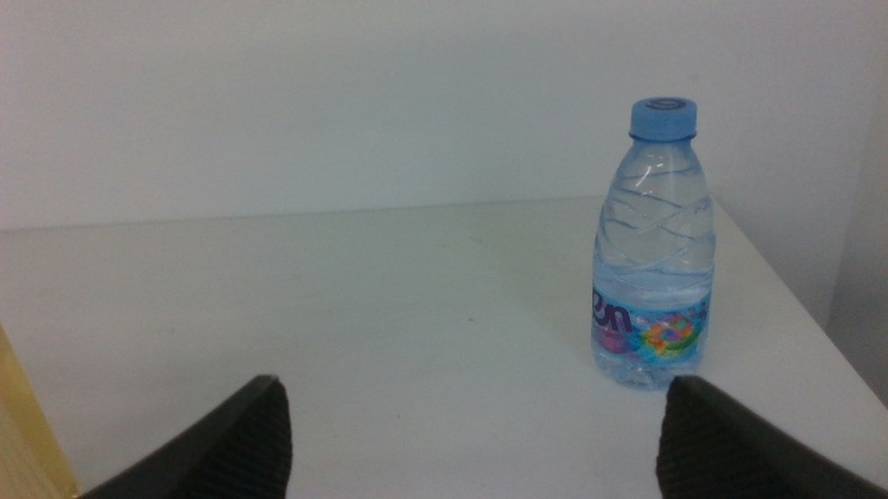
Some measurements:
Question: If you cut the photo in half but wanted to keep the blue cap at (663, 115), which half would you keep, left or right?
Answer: right

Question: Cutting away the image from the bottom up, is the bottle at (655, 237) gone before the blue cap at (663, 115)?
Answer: yes

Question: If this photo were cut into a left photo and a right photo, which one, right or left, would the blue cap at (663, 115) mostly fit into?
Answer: right

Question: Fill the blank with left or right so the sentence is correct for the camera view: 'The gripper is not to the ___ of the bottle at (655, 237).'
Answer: right

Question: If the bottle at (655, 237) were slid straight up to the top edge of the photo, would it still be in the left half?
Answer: no

